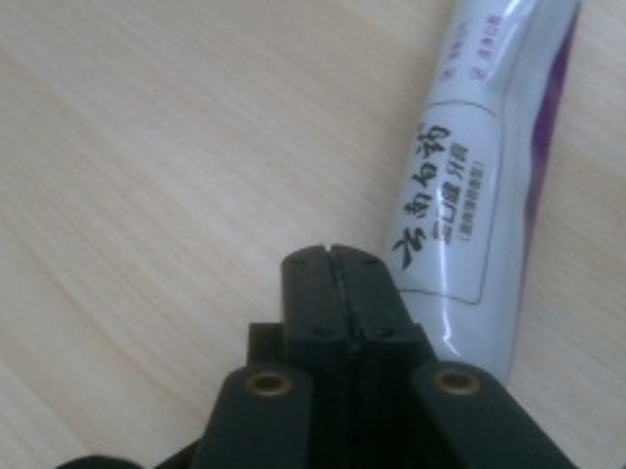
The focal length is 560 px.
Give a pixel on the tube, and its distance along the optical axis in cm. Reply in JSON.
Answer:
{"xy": [491, 139], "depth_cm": 12.4}

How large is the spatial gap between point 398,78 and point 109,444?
0.128 metres

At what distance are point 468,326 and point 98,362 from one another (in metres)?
0.088

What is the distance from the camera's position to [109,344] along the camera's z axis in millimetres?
134

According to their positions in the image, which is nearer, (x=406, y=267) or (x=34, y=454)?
(x=406, y=267)

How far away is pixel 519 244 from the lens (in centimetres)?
12.2

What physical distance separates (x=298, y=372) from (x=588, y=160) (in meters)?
0.123

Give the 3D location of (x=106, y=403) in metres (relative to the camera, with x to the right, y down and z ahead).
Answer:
(-0.049, 0.040, 0.129)

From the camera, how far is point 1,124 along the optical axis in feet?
0.525

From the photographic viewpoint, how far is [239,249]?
0.477 feet

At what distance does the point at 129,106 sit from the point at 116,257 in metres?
0.048

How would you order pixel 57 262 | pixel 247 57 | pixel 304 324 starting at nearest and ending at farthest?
pixel 304 324
pixel 57 262
pixel 247 57

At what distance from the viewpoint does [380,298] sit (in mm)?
86

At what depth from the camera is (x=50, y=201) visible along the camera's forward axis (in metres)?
0.150

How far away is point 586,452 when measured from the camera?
12.8 centimetres

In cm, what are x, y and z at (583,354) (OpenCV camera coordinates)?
(6.5, 2.9, 13.7)

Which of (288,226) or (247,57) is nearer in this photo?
(288,226)

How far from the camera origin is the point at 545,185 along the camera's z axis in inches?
6.13
